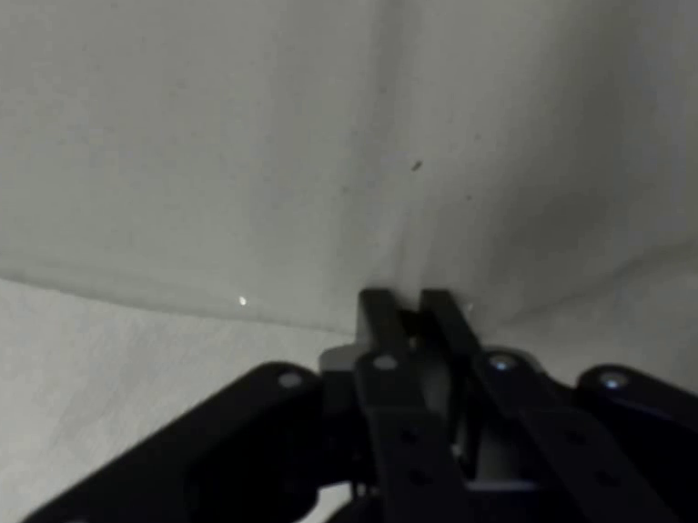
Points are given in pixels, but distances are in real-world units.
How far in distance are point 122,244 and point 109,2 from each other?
0.183 feet

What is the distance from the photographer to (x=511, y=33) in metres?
0.156

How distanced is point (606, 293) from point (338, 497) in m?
0.092

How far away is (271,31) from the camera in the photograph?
149 mm

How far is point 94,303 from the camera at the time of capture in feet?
0.540

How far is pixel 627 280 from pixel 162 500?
0.446 ft

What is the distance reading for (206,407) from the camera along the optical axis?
10.9cm

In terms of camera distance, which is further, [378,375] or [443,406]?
[443,406]

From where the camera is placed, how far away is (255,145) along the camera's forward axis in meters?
0.157

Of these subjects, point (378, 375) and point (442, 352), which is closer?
point (378, 375)

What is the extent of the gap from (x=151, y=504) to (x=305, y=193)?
0.299ft

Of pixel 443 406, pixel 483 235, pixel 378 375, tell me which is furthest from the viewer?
pixel 483 235

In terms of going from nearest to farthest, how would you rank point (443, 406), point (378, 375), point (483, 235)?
point (378, 375) < point (443, 406) < point (483, 235)

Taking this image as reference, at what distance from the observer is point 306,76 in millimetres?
153

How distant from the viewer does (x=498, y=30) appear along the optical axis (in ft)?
0.509

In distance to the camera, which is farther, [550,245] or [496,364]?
[550,245]

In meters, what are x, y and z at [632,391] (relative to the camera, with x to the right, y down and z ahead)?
(0.049, 0.023, 0.121)

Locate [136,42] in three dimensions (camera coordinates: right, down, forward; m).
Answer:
(-0.047, -0.049, 0.146)

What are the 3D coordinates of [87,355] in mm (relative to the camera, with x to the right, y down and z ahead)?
(-68, 25, 169)

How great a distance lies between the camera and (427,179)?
0.540ft

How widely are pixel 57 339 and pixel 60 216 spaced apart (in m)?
0.033

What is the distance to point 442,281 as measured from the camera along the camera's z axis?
0.572 feet

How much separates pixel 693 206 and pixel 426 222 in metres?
0.066
